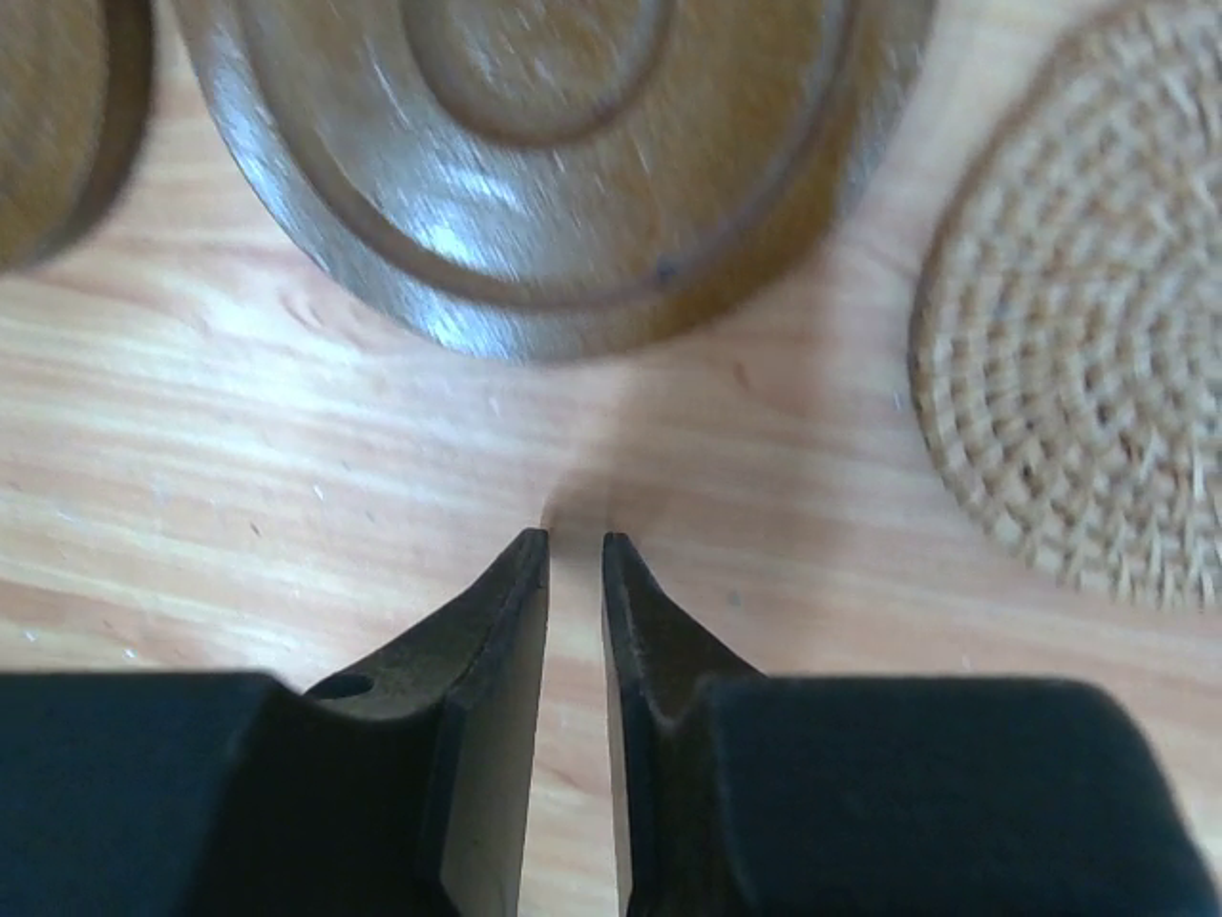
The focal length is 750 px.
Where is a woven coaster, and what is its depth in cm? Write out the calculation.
Position in the image: (1089, 325)
Edges: (1065, 39), (1065, 581)
Apparent span = 581 − 39 = 542 px
Actual span ≈ 8.7 cm
Depth = focal length × actual span ÷ apparent span = 750 × 8.7 ÷ 542 = 12.0 cm
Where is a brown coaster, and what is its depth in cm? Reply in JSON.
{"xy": [554, 136], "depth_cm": 11.3}
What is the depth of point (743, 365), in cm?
13.1
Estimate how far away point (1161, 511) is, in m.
0.126
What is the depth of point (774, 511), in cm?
14.1
